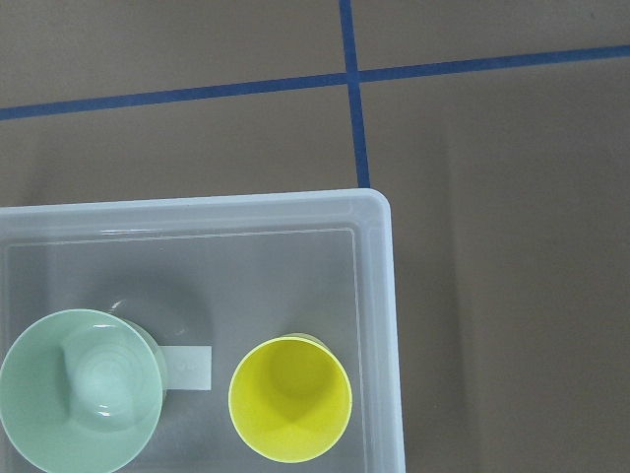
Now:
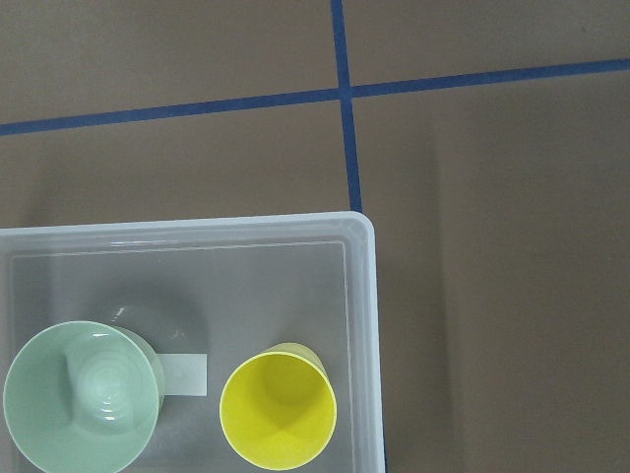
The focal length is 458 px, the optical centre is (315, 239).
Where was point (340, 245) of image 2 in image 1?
[349, 233]
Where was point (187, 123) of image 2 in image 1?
[191, 108]
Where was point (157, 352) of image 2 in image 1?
[159, 344]
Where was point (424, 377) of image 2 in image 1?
[437, 368]
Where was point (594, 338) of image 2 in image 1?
[609, 326]
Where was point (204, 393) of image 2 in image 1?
[208, 387]
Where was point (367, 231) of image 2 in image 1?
[383, 208]
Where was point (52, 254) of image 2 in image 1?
[49, 243]
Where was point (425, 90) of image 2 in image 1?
[434, 74]
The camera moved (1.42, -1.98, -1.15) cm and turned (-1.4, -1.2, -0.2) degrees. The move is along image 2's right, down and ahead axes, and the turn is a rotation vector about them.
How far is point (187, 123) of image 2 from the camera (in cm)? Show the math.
In image 1: (191, 108)
Lens distortion: small
Corrected for the turn = (191, 108) rotated by (1.4, 1.2, 0.2) degrees = (201, 96)
Shift in y = 96 - 123 = -27 px
Pixels from centre = 96 - 239 = -143 px
Depth = (focal length * move down - pixels from centre * move ahead) / shift = (458 * (-1.98) - (-143) * (-1.15)) / (-27) = (-906.84 - 164.45) / (-27) = -1071.29 / (-27) = 39.7 cm
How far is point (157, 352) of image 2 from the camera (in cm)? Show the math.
In image 1: (159, 344)
Lens distortion: small
Corrected for the turn = (159, 344) rotated by (1.4, 1.2, 0.2) degrees = (170, 331)
Shift in y = 331 - 352 = -21 px
Pixels from centre = 331 - 239 = 92 px
Depth = (focal length * move down - pixels from centre * move ahead) / shift = (458 * (-1.98) - 92 * (-1.15)) / (-21) = (-906.84 - (-105.8)) / (-21) = -801.04 / (-21) = 38.1 cm
